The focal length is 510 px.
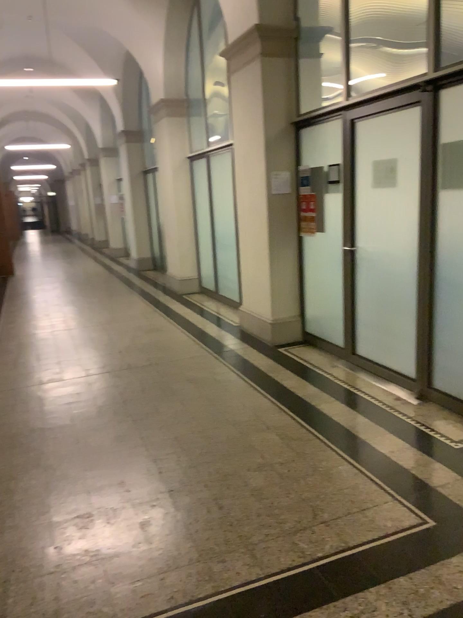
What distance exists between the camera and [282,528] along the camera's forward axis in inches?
93.5

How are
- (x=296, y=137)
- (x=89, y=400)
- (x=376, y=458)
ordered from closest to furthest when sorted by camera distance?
1. (x=376, y=458)
2. (x=89, y=400)
3. (x=296, y=137)

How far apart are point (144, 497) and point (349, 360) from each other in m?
2.38

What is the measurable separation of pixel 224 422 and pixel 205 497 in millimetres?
900

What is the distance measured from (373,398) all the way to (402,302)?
734 mm

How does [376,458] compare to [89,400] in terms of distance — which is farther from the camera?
[89,400]

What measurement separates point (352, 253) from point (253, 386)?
4.44 feet

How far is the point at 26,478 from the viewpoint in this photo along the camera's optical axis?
9.63 feet

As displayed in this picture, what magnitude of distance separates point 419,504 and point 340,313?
2191 millimetres

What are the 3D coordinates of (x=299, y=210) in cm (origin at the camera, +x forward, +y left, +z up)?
(489, -65, 88)

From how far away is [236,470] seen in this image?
2.90 metres

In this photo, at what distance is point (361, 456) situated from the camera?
9.74 feet

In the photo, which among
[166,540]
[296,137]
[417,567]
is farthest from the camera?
[296,137]

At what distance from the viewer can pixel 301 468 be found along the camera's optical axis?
289cm

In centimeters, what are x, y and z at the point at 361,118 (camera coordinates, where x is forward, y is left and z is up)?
(389, -99, 139)

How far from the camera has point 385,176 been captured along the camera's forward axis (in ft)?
12.3

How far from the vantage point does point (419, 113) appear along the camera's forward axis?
10.9ft

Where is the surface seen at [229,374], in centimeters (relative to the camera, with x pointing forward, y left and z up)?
(447, 1, -63)

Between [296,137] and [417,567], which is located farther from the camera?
[296,137]

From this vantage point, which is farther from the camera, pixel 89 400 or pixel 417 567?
pixel 89 400

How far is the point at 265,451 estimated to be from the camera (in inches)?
122

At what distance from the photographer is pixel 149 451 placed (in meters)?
3.17

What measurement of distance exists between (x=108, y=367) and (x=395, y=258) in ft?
8.93
